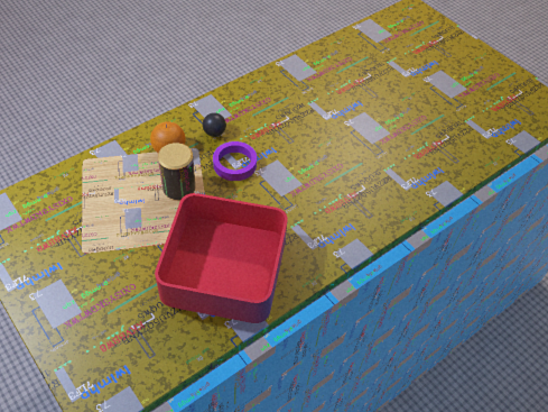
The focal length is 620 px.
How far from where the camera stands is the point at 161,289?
114.8 cm

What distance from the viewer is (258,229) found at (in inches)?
51.73

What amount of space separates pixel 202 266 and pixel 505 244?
2.087 feet

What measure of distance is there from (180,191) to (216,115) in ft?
0.740

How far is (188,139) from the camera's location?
57.96 inches

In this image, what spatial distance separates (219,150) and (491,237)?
2.019 feet

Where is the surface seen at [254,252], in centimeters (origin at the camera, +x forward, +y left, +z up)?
(127.8, 4.0, -9.5)

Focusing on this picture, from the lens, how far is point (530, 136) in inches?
60.12

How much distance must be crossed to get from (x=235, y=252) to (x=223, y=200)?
11.0 cm

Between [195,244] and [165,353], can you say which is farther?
[195,244]

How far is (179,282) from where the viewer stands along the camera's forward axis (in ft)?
4.020

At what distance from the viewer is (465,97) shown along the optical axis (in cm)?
160.5

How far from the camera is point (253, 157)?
141.3 centimetres

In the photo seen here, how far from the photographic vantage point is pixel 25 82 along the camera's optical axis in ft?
8.219

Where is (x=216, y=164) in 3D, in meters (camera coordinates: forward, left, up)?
(1.395, 0.130, 0.094)

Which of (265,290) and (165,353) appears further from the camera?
(265,290)
